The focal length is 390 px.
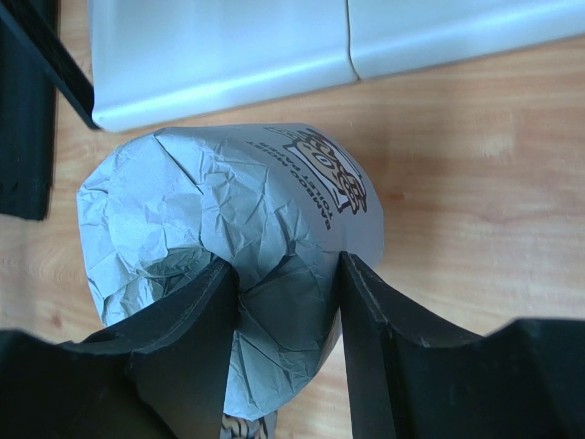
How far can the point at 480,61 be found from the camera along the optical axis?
0.236 meters

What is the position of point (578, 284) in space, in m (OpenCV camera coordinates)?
(0.162, 0.037, 0.222)

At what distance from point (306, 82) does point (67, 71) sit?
0.209 metres

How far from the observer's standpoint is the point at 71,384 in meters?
0.042

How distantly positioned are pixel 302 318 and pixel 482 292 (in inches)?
6.33

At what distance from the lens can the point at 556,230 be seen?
225 mm

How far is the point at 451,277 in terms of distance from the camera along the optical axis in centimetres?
24.9

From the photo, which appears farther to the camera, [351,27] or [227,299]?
[351,27]

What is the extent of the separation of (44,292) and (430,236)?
391 millimetres

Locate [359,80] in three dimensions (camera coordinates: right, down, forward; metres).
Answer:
(0.045, -0.094, 0.266)

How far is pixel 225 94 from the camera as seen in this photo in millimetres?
284

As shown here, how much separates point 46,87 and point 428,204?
1.256ft

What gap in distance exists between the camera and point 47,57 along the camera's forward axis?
30.7 cm

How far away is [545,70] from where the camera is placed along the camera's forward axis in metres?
0.223

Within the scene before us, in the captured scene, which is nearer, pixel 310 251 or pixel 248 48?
pixel 310 251

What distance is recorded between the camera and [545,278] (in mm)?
228

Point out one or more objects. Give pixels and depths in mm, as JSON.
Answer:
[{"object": "shelf", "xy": [222, 55], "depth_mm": 282}, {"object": "grey roll", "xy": [250, 183], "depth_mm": 123}]

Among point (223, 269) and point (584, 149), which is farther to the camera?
point (584, 149)
